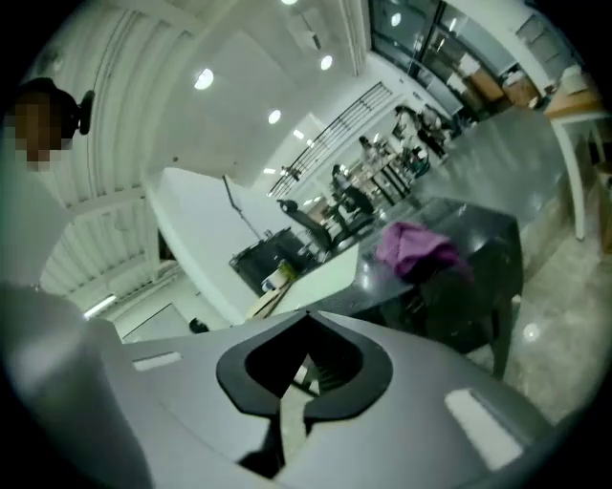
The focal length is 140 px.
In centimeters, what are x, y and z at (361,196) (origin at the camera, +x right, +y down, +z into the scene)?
(121.6, -103.7, 309.6)

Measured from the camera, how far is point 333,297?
30.9 cm

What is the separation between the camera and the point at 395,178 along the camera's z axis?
2.198 meters

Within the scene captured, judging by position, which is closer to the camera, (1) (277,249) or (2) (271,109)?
(1) (277,249)

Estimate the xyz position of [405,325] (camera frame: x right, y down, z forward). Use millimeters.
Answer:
(152, 130, 182)

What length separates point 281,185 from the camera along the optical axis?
20.514 ft

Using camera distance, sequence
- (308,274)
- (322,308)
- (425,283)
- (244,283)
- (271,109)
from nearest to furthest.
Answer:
1. (425,283)
2. (322,308)
3. (308,274)
4. (244,283)
5. (271,109)

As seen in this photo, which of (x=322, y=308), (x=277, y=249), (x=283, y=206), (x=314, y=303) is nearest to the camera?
(x=322, y=308)

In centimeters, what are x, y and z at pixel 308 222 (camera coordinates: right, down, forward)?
(0.1, -18.9, 136.3)

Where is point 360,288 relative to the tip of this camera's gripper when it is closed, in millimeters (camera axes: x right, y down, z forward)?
(105, 37, 153)

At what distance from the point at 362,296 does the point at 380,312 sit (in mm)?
43

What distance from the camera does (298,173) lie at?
5.829 m

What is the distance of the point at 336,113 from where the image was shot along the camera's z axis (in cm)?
435.4

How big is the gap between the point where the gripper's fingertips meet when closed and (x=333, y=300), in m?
0.211

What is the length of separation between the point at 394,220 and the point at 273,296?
2.158 ft

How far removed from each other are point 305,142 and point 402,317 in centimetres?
650.0

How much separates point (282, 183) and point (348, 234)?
19.224 ft

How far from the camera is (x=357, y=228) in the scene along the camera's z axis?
1.168m

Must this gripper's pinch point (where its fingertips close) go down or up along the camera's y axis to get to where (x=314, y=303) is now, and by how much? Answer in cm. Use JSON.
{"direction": "down", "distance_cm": 10.4}

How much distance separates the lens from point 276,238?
2256mm

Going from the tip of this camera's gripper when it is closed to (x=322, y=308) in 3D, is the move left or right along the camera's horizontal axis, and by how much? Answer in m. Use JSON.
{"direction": "right", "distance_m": 0.038}

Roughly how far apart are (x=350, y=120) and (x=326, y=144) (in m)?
1.308

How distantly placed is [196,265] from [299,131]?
6.192 m

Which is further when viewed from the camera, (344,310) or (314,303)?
(314,303)

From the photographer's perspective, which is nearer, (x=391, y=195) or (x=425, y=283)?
(x=425, y=283)

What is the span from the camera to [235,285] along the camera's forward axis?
113.8 cm

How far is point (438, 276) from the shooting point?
0.146 m
